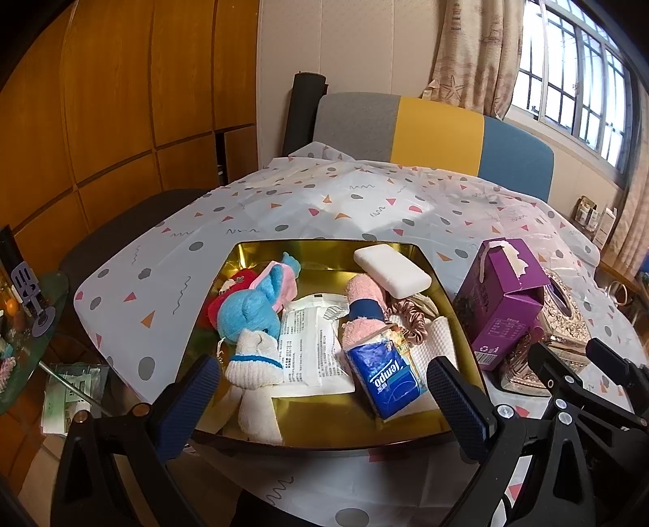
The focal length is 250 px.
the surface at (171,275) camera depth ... 0.377 meters
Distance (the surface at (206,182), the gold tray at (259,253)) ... 1.005 meters
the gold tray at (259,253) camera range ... 0.376 meters
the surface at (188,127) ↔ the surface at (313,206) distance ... 0.856 meters
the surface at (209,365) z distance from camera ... 0.094 meters
